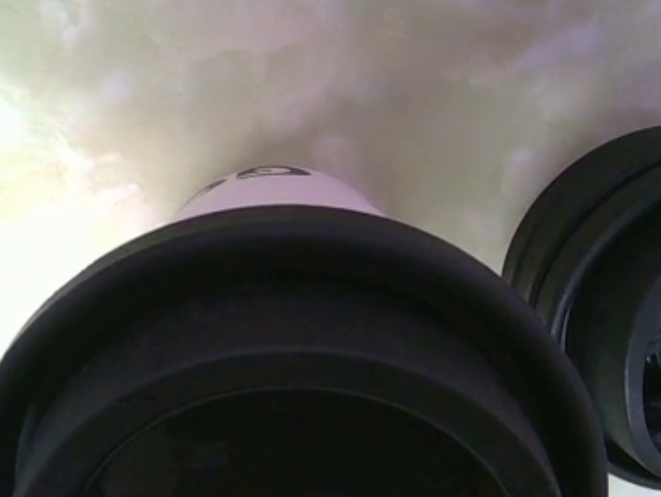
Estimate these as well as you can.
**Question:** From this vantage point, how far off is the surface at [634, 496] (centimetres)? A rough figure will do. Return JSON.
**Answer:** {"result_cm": 23}

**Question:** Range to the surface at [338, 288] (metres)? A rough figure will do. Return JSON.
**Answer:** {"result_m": 0.09}

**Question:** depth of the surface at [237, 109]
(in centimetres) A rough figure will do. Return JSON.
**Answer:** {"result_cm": 19}

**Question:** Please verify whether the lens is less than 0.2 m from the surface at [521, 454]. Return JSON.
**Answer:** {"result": true}

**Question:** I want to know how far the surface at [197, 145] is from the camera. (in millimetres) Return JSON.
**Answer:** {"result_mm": 187}

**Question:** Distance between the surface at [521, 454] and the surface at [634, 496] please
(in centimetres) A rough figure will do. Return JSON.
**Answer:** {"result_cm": 18}

